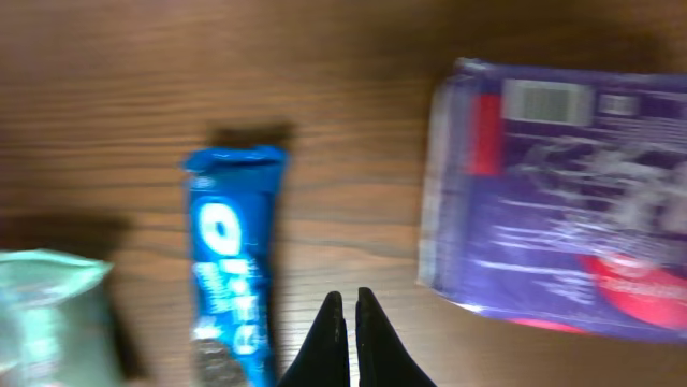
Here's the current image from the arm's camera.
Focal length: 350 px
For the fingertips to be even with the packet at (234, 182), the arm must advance 10.2 cm.
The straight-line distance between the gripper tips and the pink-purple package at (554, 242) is 11.4 cm.
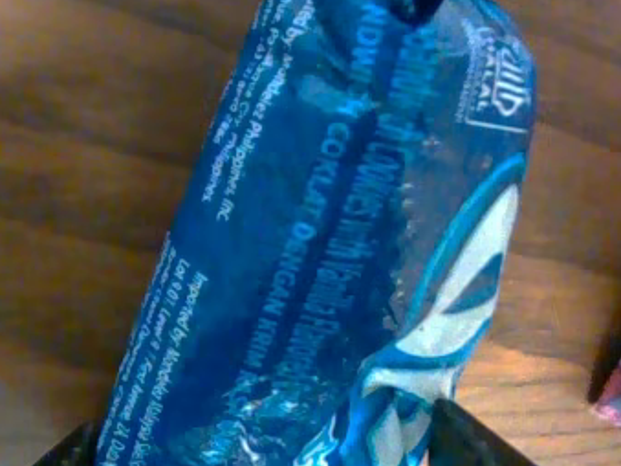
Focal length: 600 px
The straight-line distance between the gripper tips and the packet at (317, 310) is 4.0 cm.
